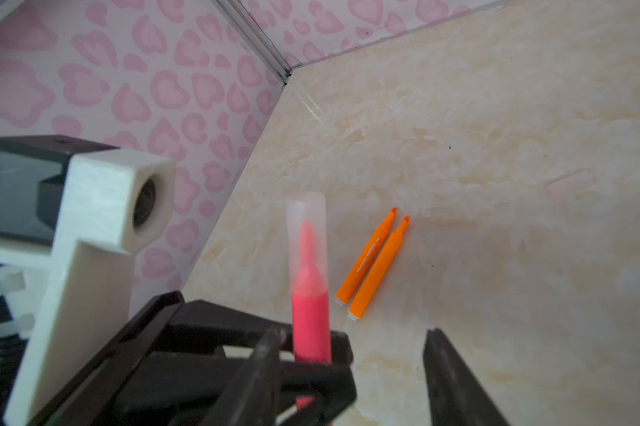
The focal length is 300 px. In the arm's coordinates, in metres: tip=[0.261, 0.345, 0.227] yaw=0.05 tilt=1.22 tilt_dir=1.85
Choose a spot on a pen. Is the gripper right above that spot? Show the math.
Pen: pixel (309, 325)
Spot straight below the gripper: (495, 403)
Offset right in the picture ≈ -0.024 m
Offset up in the picture ≈ 0.012 m
Picture right, in the arm's axes = (cos(yaw), sin(yaw)) = (cos(0.05), sin(0.05)) = (0.999, 0.050)
Picture up, in the arm's axes = (-sin(yaw), cos(yaw)) = (-0.050, 0.999)
Move = offset right × picture right + offset up × picture up = -0.024 × (0.999, 0.050) + 0.012 × (-0.050, 0.999) = (-0.025, 0.011) m
Goal = tip + move = (0.261, 0.345) + (-0.025, 0.011) = (0.236, 0.356) m
Length of the move = √((-0.025)² + 0.011²) = 0.027 m
Lined up (within 0.02 m)? 0.027 ≥ 0.02, so no
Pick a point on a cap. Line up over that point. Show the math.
Cap: pixel (306, 221)
Spot straight below the gripper: (495, 403)
Offset right in the picture ≈ -0.012 m
Offset up in the picture ≈ 0.042 m
Picture right, in the arm's axes = (cos(yaw), sin(yaw)) = (cos(0.05), sin(0.05)) = (0.999, 0.050)
Picture up, in the arm's axes = (-sin(yaw), cos(yaw)) = (-0.050, 0.999)
Move = offset right × picture right + offset up × picture up = -0.012 × (0.999, 0.050) + 0.042 × (-0.050, 0.999) = (-0.014, 0.041) m
Goal = tip + move = (0.261, 0.345) + (-0.014, 0.041) = (0.247, 0.386) m
Length of the move = √((-0.014)² + 0.041²) = 0.043 m
Lined up to begin with (within 0.02 m)? 0.043 ≥ 0.02, so no
